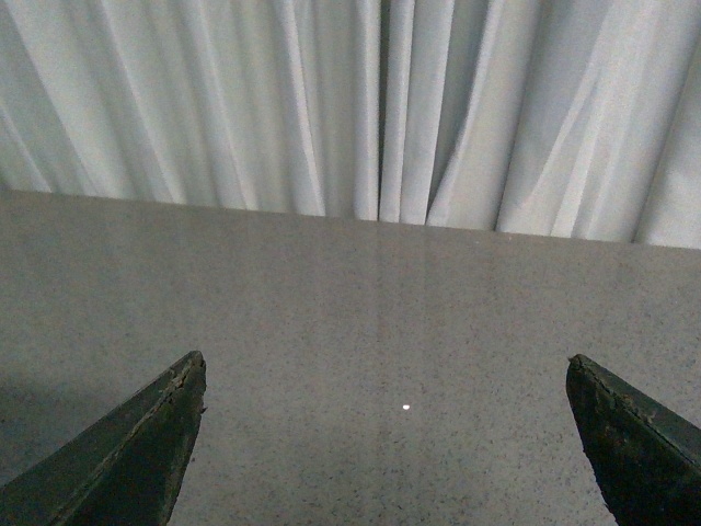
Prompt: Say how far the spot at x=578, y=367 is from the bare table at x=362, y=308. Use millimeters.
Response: 408

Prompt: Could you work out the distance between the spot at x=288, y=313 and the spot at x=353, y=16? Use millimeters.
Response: 371

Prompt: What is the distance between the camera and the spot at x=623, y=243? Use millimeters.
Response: 610

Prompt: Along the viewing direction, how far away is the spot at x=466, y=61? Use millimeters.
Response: 526

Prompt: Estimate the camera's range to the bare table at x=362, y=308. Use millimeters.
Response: 500

